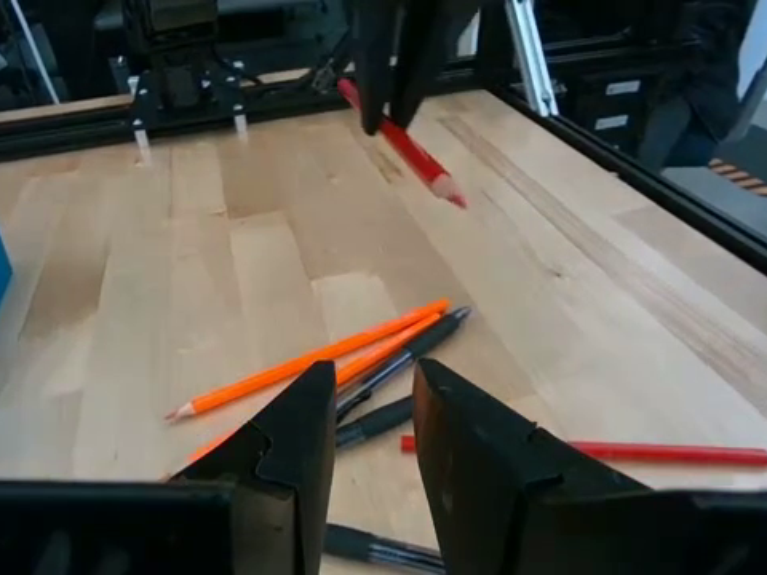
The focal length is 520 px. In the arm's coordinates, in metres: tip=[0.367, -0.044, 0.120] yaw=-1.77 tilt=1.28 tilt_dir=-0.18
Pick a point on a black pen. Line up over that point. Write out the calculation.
Black pen: at (437, 334)
Spot straight below the gripper: below the picture
Error right in the picture ≈ 0.041 m
Error up in the picture ≈ 0.144 m
Picture right, in the arm's axes = (cos(yaw), sin(yaw)) = (cos(-1.77), sin(-1.77)) = (-0.198, -0.980)
Picture up, in the arm's axes = (-sin(yaw), cos(yaw)) = (0.980, -0.198)
Move = error right × picture right + error up × picture up = 0.041 × (-0.198, -0.980) + 0.144 × (0.980, -0.198) = (0.133, -0.069) m
Target = tip + move = (0.367, -0.044) + (0.133, -0.069) = (0.500, -0.113) m
Length of the move = √(0.133² + (-0.069)²) = 0.150 m
Already lined up (within 0.02 m)? 0.150 ≥ 0.02, so no
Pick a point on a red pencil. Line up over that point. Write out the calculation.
Red pencil: at (623, 452)
Spot straight below the gripper: below the picture
Error right in the picture ≈ 0.113 m
Error up in the picture ≈ 0.067 m
Picture right, in the arm's axes = (cos(yaw), sin(yaw)) = (cos(-1.77), sin(-1.77)) = (-0.198, -0.980)
Picture up, in the arm's axes = (-sin(yaw), cos(yaw)) = (0.980, -0.198)
Move = error right × picture right + error up × picture up = 0.113 × (-0.198, -0.980) + 0.067 × (0.980, -0.198) = (0.043, -0.124) m
Target = tip + move = (0.367, -0.044) + (0.043, -0.124) = (0.410, -0.168) m
Length of the move = √(0.043² + (-0.124)²) = 0.131 m
Already lined up (within 0.02 m)? 0.131 ≥ 0.02, so no
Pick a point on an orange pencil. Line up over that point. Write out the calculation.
Orange pencil: at (226, 393)
Spot straight below the gripper: below the picture
Error right in the picture ≈ -0.074 m
Error up in the picture ≈ 0.110 m
Picture right, in the arm's axes = (cos(yaw), sin(yaw)) = (cos(-1.77), sin(-1.77)) = (-0.198, -0.980)
Picture up, in the arm's axes = (-sin(yaw), cos(yaw)) = (0.980, -0.198)
Move = error right × picture right + error up × picture up = -0.074 × (-0.198, -0.980) + 0.110 × (0.980, -0.198) = (0.122, 0.051) m
Target = tip + move = (0.367, -0.044) + (0.122, 0.051) = (0.489, 0.007) m
Length of the move = √(0.122² + 0.051²) = 0.132 m
Already lined up (within 0.02 m)? 0.132 ≥ 0.02, so no
